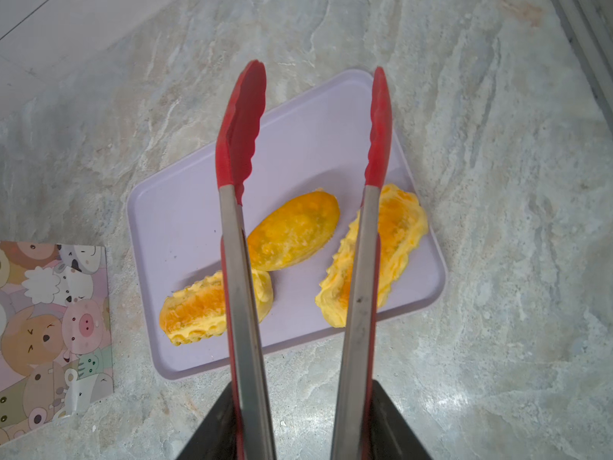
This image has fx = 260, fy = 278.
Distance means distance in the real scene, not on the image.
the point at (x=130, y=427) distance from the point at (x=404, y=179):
47.5 cm
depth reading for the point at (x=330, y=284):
25.6 cm
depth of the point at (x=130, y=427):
34.1 cm
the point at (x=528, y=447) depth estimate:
22.5 cm
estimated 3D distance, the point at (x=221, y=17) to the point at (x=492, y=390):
55.6 cm
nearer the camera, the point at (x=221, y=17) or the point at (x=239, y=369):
the point at (x=239, y=369)
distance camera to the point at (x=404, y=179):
28.9 cm
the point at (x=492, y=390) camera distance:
23.9 cm
